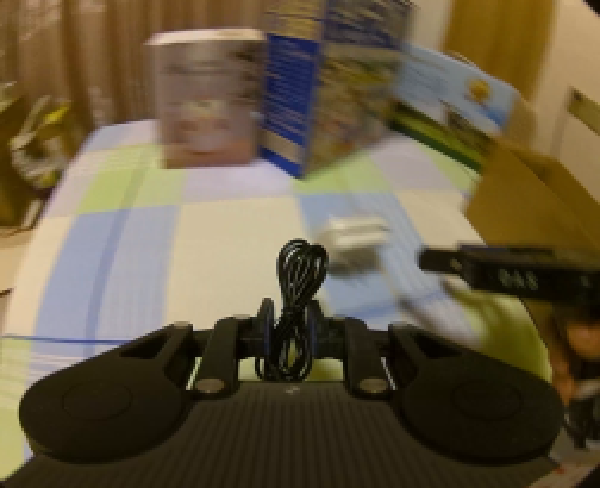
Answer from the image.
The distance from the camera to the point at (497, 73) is fifty-four centimetres.
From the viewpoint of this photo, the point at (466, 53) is forty-nine centimetres away.
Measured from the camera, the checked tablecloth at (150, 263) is twenty-five centimetres away.
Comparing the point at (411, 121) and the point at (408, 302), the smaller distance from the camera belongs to the point at (408, 302).
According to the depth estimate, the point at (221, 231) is twenty-nine centimetres from the camera.
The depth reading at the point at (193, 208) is thirty-two centimetres.
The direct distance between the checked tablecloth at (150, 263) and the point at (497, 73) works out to ninety-three centimetres.
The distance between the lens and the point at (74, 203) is thirty centimetres.
